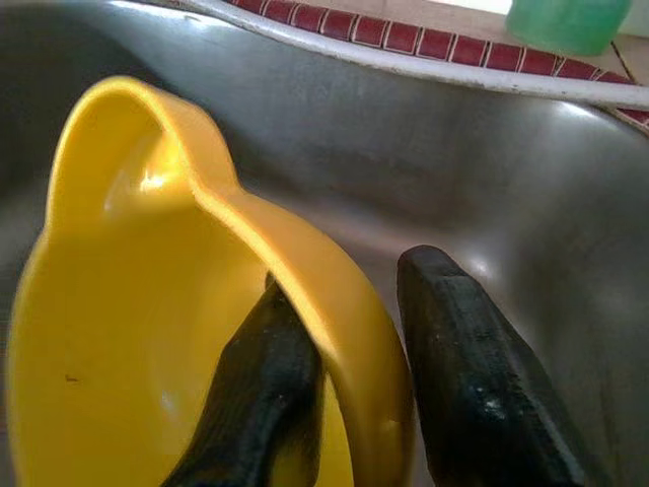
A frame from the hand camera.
**Depth to pixel (561, 131), please. Give it in cm. Number only.**
20.8

**Is the camera more than 40 centimeters away from pixel (618, 412)?**
No

**What distance separates pixel (404, 433) from the camera (cm)? Number only.**
6.6

**What depth does the camera see pixel (446, 363) at (cm)? Number only.**
6.1

